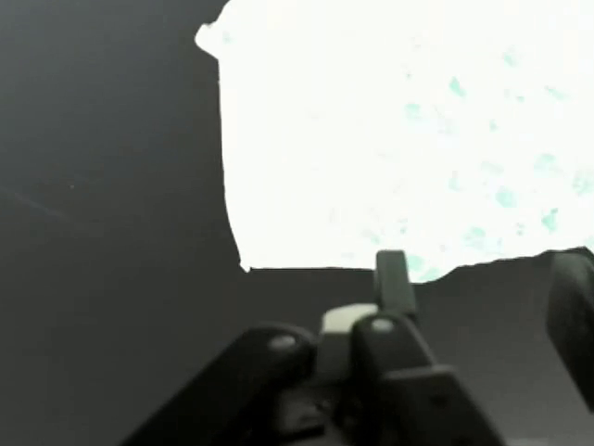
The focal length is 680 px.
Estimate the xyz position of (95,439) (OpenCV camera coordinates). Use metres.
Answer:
(-0.122, 0.133, 0.432)

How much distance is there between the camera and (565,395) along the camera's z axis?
1.211 feet

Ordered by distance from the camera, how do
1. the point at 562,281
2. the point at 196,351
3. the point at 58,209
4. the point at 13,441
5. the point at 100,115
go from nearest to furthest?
the point at 562,281, the point at 100,115, the point at 58,209, the point at 196,351, the point at 13,441

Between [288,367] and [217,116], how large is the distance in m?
0.228

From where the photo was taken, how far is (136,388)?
40.9cm

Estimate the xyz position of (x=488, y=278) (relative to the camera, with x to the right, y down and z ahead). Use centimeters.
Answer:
(9.9, 2.9, 34.3)

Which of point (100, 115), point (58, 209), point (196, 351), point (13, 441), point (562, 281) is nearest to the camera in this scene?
point (562, 281)

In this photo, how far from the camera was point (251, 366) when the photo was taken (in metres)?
0.113

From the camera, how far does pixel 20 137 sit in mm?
346

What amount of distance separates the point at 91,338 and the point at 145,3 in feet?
0.629

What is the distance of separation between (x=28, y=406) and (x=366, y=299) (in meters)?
0.220

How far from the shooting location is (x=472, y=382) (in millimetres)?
374

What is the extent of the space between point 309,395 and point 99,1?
0.249 metres

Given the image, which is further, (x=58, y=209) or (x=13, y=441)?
(x=13, y=441)

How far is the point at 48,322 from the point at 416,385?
1.102ft

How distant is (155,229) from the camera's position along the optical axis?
0.359 metres

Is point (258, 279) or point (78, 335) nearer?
point (258, 279)

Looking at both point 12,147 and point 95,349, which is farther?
point 95,349

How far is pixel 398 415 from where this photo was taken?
9.3 cm

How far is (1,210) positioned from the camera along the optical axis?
0.366m

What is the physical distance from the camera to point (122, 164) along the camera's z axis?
344 millimetres

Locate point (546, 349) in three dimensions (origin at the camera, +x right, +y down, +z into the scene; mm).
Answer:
(135, 68, 357)
